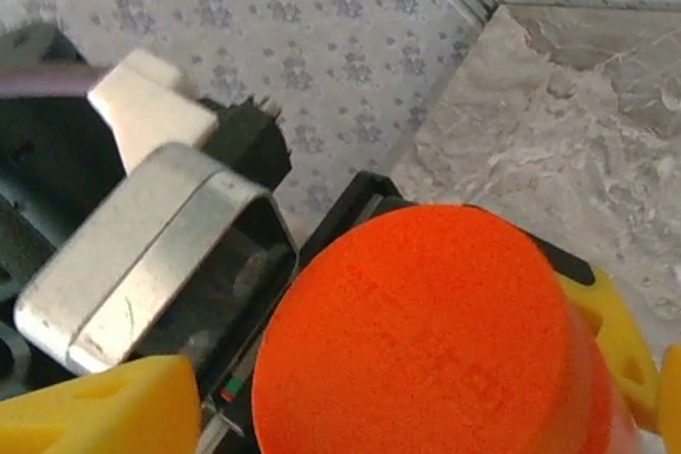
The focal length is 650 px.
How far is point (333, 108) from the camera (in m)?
0.87
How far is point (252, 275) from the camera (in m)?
0.13
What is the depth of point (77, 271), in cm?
10.5
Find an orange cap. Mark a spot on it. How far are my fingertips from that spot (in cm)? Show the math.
Where the fingertips would meet: pixel (427, 381), depth ≈ 9.3 cm
Orange cap: pixel (423, 383), depth ≈ 8.8 cm
Forward = object depth − fingertip depth = 8.8 − 9.3 = -0.5 cm
Right of the fingertips ≈ -0.1 cm
Down from the fingertips ≈ -0.2 cm
Total distance = √(forward² + right² + down²) = √((-0.5)² + (-0.1)² + (-0.2)²) = 0.5 cm
